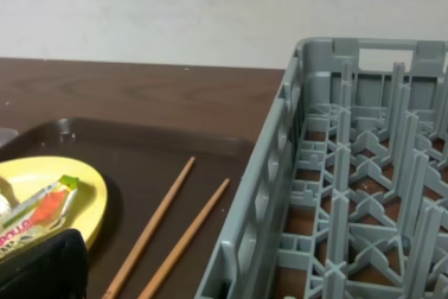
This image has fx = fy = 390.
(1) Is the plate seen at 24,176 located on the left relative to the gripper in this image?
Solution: Yes.
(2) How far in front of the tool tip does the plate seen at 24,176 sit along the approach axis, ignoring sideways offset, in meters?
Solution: Depth-wise, along the approach, the plate seen at 24,176 lies in front of the fingers by 0.252 meters.
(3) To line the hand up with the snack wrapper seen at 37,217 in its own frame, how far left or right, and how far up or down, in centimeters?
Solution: The in-plane displacement from the gripper axis to the snack wrapper seen at 37,217 amounts to 20.1 centimeters left and 14.0 centimeters down.
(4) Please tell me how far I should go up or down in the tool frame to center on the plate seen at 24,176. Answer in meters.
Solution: The up/down offset of the plate seen at 24,176 from the tool axis, in the gripper's own frame, is 0.138 meters down.
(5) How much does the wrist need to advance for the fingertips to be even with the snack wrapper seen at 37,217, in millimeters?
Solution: In the gripper's forward direction, the gap from the tips to the snack wrapper seen at 37,217 measures 191 millimeters.
